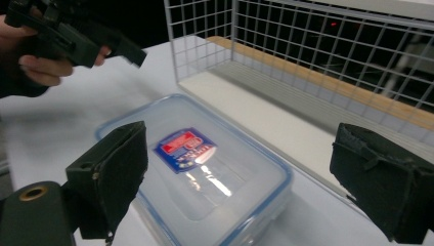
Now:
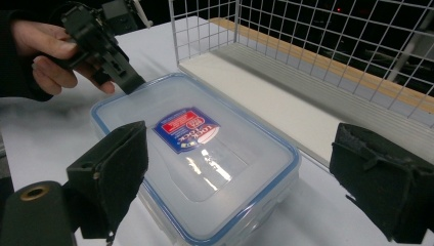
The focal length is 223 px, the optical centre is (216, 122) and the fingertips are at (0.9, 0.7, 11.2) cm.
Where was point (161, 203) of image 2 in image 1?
[160, 222]
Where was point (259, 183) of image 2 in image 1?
[255, 200]
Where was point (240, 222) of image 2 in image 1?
[237, 239]
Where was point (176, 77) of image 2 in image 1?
[175, 98]
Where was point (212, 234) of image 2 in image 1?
out of view
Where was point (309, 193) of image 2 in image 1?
[305, 208]
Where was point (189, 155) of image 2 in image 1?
[188, 174]
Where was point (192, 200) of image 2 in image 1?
[191, 219]
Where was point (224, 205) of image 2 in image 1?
[222, 222]
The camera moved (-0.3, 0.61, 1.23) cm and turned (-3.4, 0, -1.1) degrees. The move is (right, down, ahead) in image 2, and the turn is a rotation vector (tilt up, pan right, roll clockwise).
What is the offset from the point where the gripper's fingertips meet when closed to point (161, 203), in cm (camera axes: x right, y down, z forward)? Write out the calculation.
Match in image 1: (160, 222)
Lens distortion: small
With the camera's turn undone = (160, 222) rotated by (3.4, 0, 1.1) degrees = (160, 205)
Parallax in y = 205 − 203 = 2 px, too small to triangulate
Estimated depth ≈ 15.5 cm
Right of the camera = (x − centre x) × depth ÷ focal length = (161 − 216) × 15.5 ÷ 223 = -3.8 cm
Down from the camera = (y − centre y) × depth ÷ focal length = (203 − 122) × 15.5 ÷ 223 = 5.6 cm
Offset = (right, down, depth) − fingertips = (-3.8, 5.6, 15.5) − (0.9, 0.7, 11.2) = (-4.7, 4.9, 4.3) cm
Between the fingers? no
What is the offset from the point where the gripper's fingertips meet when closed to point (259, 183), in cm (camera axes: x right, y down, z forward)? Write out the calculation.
Match in image 1: (255, 200)
Lens distortion: small
With the camera's turn undone = (255, 200) rotated by (3.4, 0, 1.1) degrees = (253, 186)
Parallax in x = 253 − 259 = -6 px, too small to triangulate
Estimated depth ≈ 16.8 cm
Right of the camera = (x − centre x) × depth ÷ focal length = (259 − 216) × 16.8 ÷ 223 = 3.2 cm
Down from the camera = (y − centre y) × depth ÷ focal length = (183 − 122) × 16.8 ÷ 223 = 4.6 cm
Offset = (right, down, depth) − fingertips = (3.2, 4.6, 16.8) − (0.9, 0.7, 11.2) = (2.3, 3.9, 5.6) cm
Between the fingers? no
